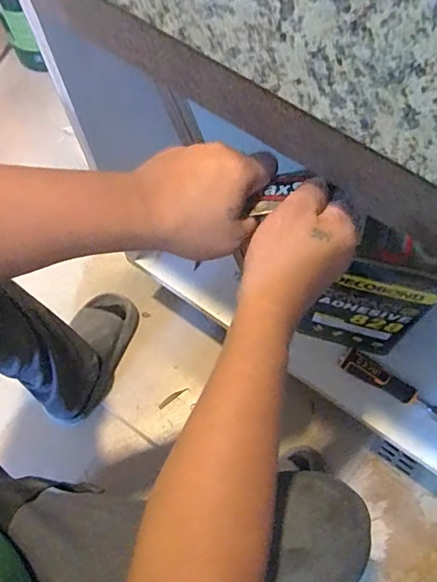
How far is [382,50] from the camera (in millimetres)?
257

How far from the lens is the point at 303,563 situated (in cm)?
29.6

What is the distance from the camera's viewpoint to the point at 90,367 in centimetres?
81.4

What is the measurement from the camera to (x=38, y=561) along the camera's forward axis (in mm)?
320

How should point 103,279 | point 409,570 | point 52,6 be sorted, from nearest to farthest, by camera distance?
point 52,6
point 409,570
point 103,279

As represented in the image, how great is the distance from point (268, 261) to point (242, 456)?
14.1 cm

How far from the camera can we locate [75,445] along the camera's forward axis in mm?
856

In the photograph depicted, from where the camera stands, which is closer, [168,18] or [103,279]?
[168,18]

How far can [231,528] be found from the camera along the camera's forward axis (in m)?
0.252

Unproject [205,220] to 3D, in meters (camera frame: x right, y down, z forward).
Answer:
(-0.010, -0.044, 0.363)

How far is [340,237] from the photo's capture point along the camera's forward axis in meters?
0.344

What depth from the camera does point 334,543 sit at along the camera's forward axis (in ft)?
1.007

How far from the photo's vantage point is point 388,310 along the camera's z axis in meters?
0.622

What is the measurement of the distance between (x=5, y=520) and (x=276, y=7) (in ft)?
1.314

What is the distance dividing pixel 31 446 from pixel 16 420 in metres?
0.065

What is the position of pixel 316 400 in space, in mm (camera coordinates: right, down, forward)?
(191, 222, 848)

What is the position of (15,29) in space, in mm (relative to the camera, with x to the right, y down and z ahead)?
(-487, -582, 1292)

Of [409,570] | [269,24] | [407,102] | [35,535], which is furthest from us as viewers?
[409,570]

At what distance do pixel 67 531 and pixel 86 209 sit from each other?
0.250 metres

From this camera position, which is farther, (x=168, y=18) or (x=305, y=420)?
(x=305, y=420)

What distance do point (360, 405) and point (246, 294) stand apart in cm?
46.0

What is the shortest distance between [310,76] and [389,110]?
50 millimetres

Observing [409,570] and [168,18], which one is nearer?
[168,18]
